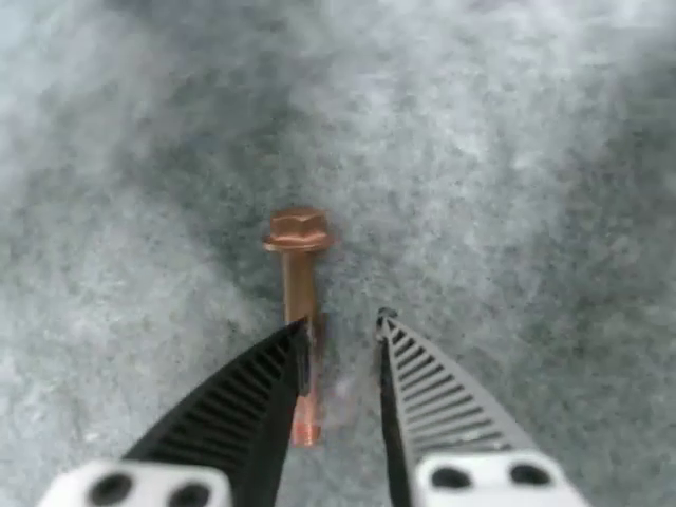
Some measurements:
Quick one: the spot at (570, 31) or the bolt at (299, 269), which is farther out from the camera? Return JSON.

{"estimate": "bolt at (299, 269)"}

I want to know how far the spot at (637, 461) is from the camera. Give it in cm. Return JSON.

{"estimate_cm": 13.0}

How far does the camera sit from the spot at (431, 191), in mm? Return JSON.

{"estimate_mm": 129}

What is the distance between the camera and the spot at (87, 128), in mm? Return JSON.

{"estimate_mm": 153}

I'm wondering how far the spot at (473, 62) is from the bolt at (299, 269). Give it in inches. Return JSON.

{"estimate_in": 2.8}

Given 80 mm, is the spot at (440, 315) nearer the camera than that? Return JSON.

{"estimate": false}

